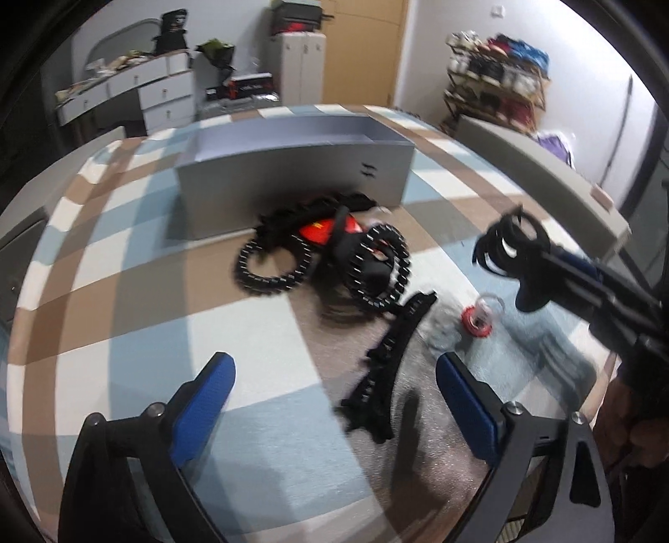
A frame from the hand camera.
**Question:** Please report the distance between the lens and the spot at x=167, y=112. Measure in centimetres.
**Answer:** 104.3

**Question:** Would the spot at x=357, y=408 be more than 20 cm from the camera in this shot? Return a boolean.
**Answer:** False

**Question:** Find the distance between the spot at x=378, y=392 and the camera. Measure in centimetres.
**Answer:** 11.2

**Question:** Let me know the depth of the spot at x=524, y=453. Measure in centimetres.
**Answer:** 4.4

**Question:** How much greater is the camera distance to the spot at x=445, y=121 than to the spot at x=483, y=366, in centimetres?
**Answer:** 129.1

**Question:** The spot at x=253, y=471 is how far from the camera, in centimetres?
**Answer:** 9.0

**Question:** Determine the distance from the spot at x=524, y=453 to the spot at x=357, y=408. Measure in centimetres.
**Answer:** 7.9

